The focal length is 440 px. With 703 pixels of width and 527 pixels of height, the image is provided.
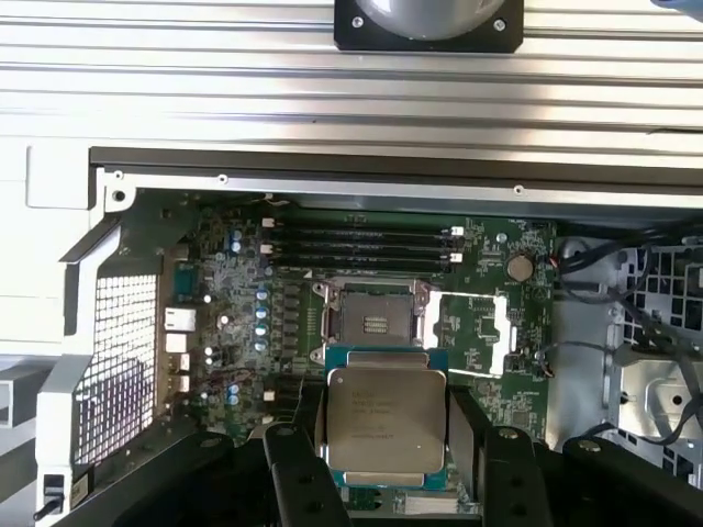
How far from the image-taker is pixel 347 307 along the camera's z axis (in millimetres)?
351

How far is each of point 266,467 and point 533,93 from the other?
37.4 centimetres

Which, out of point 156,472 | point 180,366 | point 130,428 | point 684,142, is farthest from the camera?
point 684,142

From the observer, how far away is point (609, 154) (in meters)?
0.37

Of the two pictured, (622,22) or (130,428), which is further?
(622,22)

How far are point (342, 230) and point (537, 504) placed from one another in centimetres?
28.3

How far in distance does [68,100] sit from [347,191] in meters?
0.32

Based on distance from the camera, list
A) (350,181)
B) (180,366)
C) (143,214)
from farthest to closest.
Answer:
(180,366), (143,214), (350,181)

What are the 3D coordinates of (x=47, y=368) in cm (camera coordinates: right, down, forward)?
(-26.5, 8.6, 37.3)

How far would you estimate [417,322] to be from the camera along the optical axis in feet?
1.13

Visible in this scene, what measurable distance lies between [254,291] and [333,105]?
17.2 centimetres

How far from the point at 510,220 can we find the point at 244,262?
218mm

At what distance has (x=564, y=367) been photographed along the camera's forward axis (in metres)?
0.37

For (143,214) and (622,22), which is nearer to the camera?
(143,214)

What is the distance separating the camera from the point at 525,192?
0.657ft

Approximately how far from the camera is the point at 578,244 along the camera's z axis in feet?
1.19

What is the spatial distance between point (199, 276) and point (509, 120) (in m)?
0.29

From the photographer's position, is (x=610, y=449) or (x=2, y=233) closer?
(x=610, y=449)

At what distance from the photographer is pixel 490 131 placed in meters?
0.37

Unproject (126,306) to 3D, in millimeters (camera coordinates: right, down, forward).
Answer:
(-145, 24, 277)

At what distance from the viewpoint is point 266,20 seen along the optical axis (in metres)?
0.38

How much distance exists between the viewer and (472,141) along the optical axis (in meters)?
0.37

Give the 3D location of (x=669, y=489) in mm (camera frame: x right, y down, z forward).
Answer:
(66, 46, 90)
